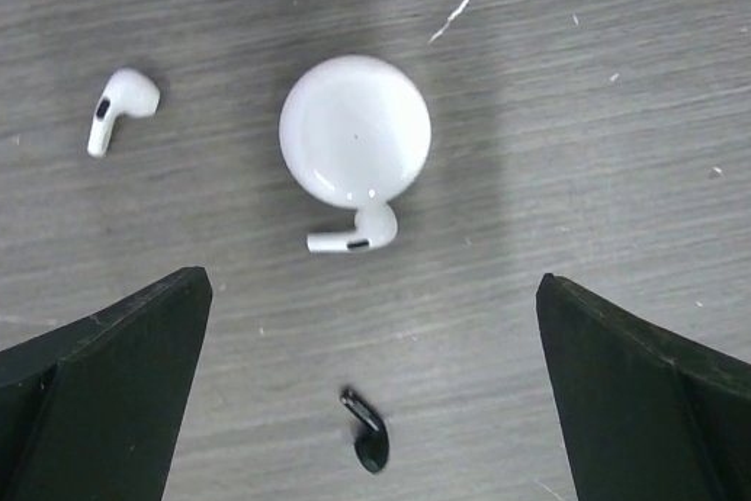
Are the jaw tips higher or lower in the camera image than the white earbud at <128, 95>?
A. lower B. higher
A
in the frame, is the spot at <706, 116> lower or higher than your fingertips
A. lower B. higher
B
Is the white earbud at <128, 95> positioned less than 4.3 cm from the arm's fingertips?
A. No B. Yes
A
